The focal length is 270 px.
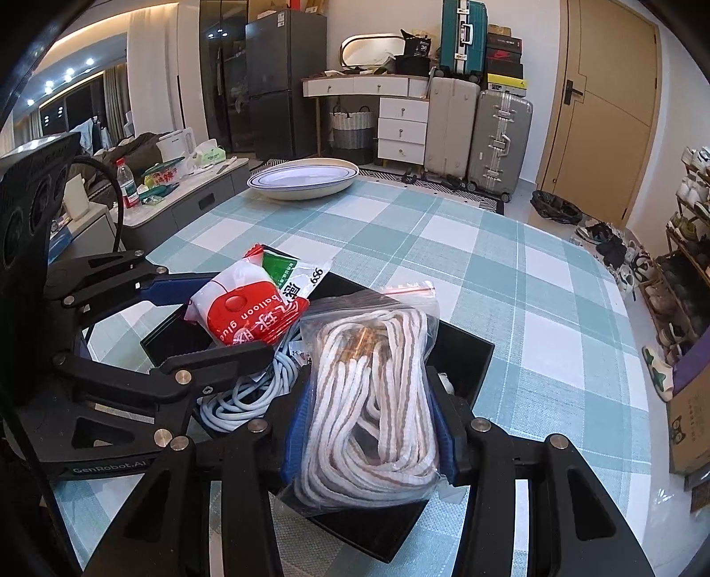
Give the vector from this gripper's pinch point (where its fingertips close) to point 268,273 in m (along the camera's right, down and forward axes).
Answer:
(-0.064, -0.058, 0.032)

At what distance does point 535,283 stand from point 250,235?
0.383 meters

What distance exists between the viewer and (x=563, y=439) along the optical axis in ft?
0.205

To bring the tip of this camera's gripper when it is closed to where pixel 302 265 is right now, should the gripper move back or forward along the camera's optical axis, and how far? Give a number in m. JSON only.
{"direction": "forward", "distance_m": 0.038}

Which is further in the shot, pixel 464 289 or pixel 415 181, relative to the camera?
pixel 415 181

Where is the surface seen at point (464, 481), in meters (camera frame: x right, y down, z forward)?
(0.028, 0.050, 0.064)

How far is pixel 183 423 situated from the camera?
78mm

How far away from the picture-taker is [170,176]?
2.766 feet

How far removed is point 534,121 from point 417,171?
106.3 centimetres

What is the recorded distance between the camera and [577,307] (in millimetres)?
265

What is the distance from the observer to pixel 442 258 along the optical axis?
0.315 m

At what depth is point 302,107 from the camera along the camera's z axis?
173.8cm

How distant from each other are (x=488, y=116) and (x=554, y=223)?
2.912ft

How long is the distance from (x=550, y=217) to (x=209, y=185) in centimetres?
134.4

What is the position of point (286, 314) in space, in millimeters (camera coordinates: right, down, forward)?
(-42, 3, 135)

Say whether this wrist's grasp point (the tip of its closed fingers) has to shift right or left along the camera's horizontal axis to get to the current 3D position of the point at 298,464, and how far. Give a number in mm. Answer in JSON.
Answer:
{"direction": "left", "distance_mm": 24}

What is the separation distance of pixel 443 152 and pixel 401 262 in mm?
1656

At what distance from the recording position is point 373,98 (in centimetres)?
170.9

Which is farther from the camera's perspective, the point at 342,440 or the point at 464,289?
the point at 464,289

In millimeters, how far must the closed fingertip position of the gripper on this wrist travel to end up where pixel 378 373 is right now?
23

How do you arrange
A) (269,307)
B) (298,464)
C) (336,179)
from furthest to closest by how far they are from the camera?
(336,179) > (269,307) > (298,464)

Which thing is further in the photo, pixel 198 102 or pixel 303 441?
pixel 198 102

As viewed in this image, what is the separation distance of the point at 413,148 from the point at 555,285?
5.633ft

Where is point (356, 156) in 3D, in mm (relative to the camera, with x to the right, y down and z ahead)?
(-89, -1163, 1860)

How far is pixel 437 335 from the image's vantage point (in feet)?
0.495

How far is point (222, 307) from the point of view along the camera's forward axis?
0.127m

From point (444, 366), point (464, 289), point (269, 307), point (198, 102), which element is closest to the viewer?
point (269, 307)
